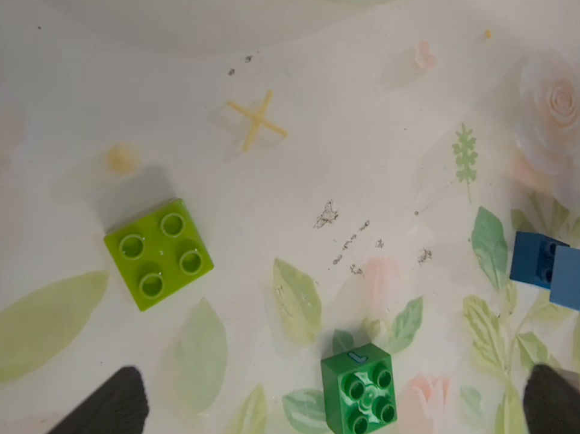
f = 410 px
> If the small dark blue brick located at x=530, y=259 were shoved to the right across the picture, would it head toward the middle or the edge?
the edge
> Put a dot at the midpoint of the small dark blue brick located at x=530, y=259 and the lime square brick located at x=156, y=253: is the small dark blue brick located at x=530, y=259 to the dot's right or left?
right
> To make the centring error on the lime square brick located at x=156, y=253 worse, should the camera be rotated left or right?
right
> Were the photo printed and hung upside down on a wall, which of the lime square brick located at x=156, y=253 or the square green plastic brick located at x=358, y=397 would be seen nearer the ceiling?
the square green plastic brick
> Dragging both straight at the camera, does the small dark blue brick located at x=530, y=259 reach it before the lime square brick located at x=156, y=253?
no
